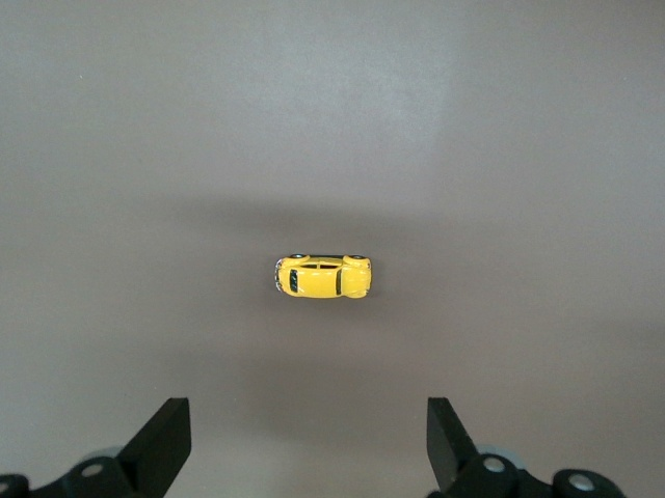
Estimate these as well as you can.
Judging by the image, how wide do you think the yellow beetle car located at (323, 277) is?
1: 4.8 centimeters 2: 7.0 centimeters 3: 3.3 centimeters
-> 1
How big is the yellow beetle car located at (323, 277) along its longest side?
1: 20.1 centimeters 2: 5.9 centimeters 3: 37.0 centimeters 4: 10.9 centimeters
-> 4
